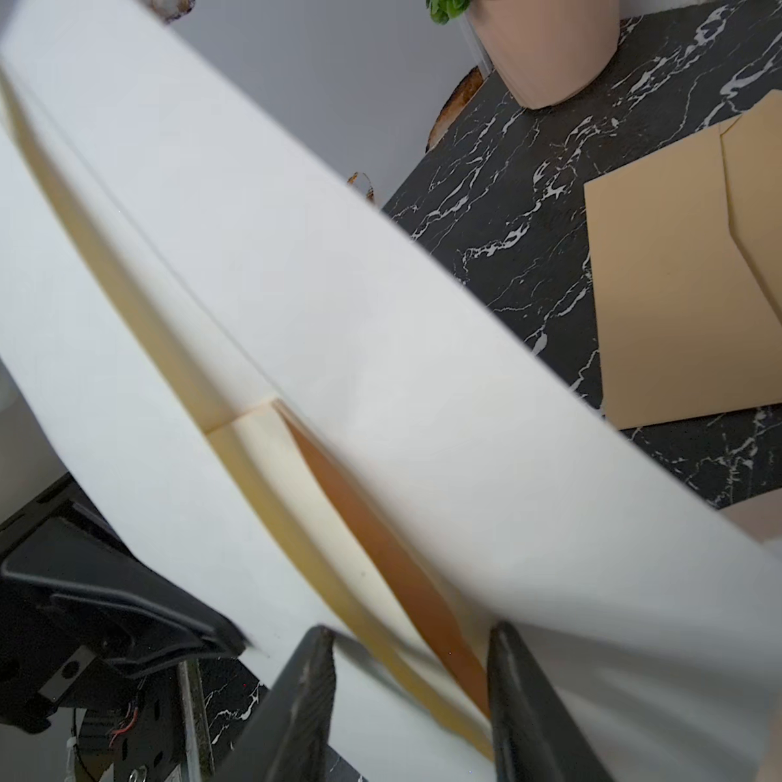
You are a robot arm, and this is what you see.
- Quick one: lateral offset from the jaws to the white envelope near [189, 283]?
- Left by 34 mm
